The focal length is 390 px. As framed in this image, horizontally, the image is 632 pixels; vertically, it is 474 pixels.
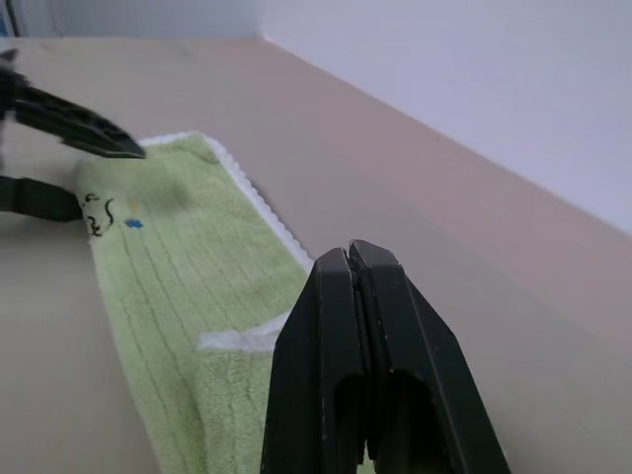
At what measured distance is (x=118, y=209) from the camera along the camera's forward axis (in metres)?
0.26

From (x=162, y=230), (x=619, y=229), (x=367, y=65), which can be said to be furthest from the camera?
(x=367, y=65)

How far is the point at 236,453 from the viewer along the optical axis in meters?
0.15

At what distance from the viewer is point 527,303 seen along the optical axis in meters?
0.26

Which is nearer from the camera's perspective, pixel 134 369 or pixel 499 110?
pixel 134 369

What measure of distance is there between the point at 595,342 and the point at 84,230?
0.33 metres

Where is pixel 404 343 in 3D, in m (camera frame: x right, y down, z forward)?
(0.015, 0.017, 0.061)

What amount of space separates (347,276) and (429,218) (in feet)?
0.86

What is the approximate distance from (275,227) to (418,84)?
33.8 centimetres

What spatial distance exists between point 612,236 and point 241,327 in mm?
350

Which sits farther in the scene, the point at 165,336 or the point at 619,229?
the point at 619,229

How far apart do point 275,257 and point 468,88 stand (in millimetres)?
349

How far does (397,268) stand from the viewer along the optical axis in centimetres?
7.6

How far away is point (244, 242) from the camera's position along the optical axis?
26.0 cm

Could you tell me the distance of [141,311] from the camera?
0.20 m

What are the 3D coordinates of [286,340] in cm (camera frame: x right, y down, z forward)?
(-0.4, 1.7, 6.5)

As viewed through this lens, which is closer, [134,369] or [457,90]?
[134,369]

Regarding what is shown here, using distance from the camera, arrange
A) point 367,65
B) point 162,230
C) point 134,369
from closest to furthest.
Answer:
point 134,369 < point 162,230 < point 367,65

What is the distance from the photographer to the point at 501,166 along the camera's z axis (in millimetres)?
429

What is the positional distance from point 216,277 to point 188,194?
86 millimetres

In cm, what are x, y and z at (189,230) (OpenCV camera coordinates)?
(-8.1, -0.4, 26.0)

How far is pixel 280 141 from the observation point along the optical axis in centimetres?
38.6

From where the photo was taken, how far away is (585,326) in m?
0.25
